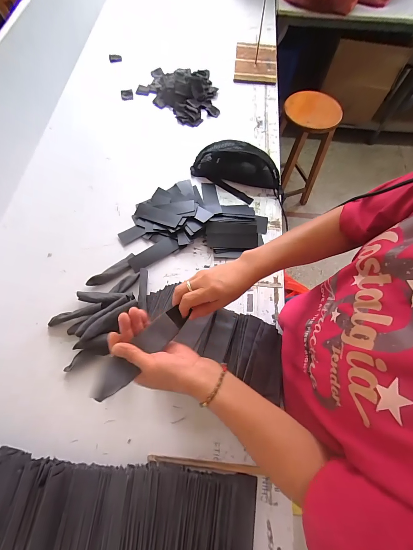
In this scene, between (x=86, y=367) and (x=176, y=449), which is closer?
(x=176, y=449)

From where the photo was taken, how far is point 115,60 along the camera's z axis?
1.13 meters

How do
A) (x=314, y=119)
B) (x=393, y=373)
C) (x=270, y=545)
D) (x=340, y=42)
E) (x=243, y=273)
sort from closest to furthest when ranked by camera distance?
(x=393, y=373) → (x=243, y=273) → (x=270, y=545) → (x=314, y=119) → (x=340, y=42)

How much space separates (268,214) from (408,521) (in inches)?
29.22

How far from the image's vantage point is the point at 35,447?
546 millimetres

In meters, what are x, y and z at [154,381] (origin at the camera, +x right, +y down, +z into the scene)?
(-0.073, 0.148, 0.353)

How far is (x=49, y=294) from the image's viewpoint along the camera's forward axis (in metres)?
0.71

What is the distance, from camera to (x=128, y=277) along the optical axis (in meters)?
0.71

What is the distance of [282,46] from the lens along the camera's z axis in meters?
1.56

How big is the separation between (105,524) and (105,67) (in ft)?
5.02

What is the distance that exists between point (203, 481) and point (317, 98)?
1603 mm

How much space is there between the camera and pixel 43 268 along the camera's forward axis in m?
0.74

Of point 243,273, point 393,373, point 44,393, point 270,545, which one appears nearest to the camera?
point 393,373

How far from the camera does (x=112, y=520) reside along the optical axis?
0.48 metres

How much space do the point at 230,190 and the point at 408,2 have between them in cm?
147.2

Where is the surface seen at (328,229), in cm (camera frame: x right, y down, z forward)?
(20.4, -7.6, 42.4)

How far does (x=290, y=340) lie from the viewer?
473 millimetres

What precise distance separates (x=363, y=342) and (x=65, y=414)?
2.079 ft

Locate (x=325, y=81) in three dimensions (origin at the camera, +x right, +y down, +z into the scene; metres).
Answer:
(0.747, -1.217, 1.597)

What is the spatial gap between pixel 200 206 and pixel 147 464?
670mm

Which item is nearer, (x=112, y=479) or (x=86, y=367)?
(x=112, y=479)

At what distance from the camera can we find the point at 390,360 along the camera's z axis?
22.7 cm

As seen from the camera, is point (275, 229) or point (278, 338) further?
point (275, 229)
